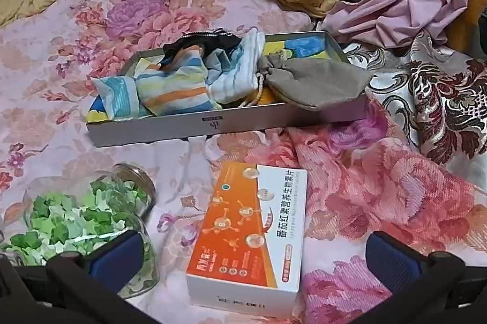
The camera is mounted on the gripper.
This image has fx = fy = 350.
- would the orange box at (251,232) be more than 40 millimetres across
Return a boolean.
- True
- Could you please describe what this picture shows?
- A robot gripper's two dark jaws reach over a pink floral fabric, on which there are an orange-and-white box, a clear jar of green and white pieces, and a grey tray filled with small cloth items and pouches.
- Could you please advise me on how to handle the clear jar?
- Please grip it gently but securely around its body and keep it steady, as it may be breakable.
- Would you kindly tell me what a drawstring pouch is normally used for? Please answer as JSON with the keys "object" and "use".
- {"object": "drawstring pouch", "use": "storing and carrying small items"}
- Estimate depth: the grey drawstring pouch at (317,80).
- The grey drawstring pouch at (317,80) is at a depth of 396 millimetres.
